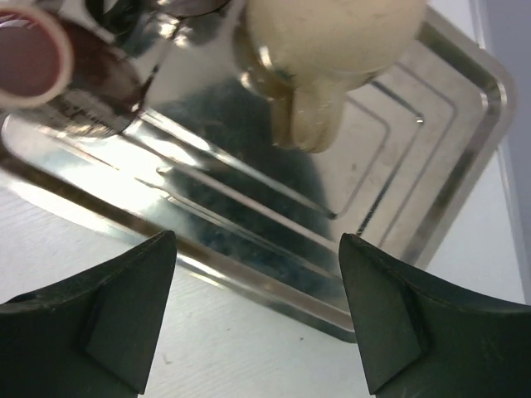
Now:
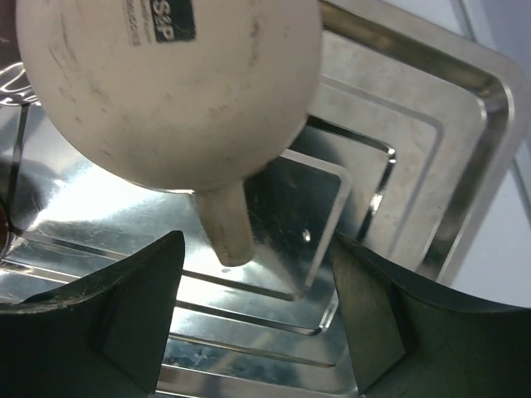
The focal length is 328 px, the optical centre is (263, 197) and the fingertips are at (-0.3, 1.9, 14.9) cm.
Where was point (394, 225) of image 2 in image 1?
[415, 174]
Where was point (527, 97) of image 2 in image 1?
[514, 100]
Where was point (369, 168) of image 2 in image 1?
[406, 126]
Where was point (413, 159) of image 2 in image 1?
[435, 127]
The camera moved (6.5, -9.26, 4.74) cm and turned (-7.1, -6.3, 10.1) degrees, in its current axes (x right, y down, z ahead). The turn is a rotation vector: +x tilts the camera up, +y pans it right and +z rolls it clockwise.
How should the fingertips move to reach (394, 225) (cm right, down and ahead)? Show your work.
Same point in image 1: (415, 174)
Lens distortion: small
Without the rotation = (415, 174) rotated by (7.1, 6.3, -10.1) degrees = (454, 98)
Parallax in y = 98 − 225 = -127 px
Pixels from centre = 98 − 197 = -99 px
Depth = (focal length × move down − pixels from centre × move ahead) / parallax = (328 × (-9.26) − (-99) × 4.74) / (-127) = (-3037.28 − (-469.26)) / (-127) = -2568.02 / (-127) = 20.2 cm
Right of the camera = (x − centre x) × depth / focal length = (394 − 263) × 20.2 / 328 = 8.1 cm
Down from the camera = (y − centre y) × depth / focal length = (225 − 197) × 20.2 / 328 = 1.7 cm
Offset = (right, down, depth) − fingertips = (8.1, 1.7, 20.2) − (-0.3, 1.9, 14.9) = (8.4, -0.2, 5.3) cm
Between the fingers? no
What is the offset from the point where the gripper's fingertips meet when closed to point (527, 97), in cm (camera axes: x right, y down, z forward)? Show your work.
Same point in image 1: (514, 100)
Lens distortion: small
Without the rotation = (514, 100) rotated by (7.1, 6.3, -10.1) degrees = (565, -12)
Parallax in y = -12 − 97 = -109 px
Pixels from centre = -12 − 197 = -209 px
Depth = (focal length × move down − pixels from centre × move ahead) / parallax = (328 × (-9.26) − (-209) × 4.74) / (-109) = (-3037.28 − (-990.66)) / (-109) = -2046.62 / (-109) = 18.8 cm
Right of the camera ≈ 15.3 cm
Down from the camera ≈ -5.9 cm
Offset = (right, down, depth) − fingertips = (15.3, -5.9, 18.8) − (-0.3, 1.9, 14.9) = (15.6, -7.8, 3.9) cm
Between the fingers? no
